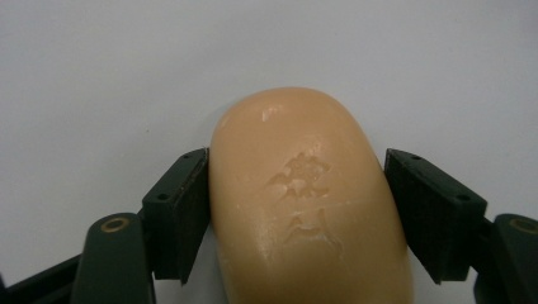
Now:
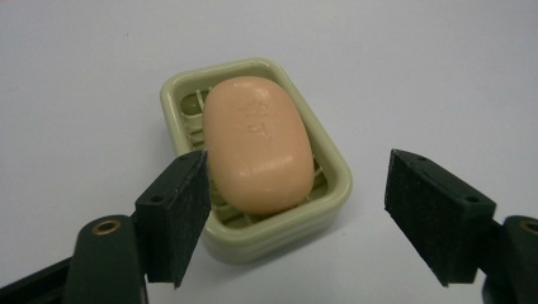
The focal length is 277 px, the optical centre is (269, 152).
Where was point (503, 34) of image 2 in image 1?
out of view
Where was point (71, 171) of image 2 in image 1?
out of view
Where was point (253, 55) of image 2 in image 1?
out of view
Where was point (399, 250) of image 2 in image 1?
out of view
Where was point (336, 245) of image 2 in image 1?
out of view
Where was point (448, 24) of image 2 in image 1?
out of view
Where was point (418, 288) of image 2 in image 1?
out of view
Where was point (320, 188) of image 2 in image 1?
out of view
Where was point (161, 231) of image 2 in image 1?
on the gripper
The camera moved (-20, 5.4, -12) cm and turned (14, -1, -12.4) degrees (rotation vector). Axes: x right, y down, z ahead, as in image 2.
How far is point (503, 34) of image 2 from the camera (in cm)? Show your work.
In image 1: out of view, so can't triangulate
Depth: about 30.0 cm
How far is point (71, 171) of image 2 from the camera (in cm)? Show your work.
In image 1: out of view, so can't triangulate
Depth: about 17.3 cm
